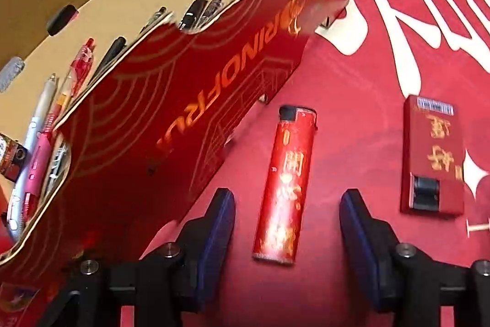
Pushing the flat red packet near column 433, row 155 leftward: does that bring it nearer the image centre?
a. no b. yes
b

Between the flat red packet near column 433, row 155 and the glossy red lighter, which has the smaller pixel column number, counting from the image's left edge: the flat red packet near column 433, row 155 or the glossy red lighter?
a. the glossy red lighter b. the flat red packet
a

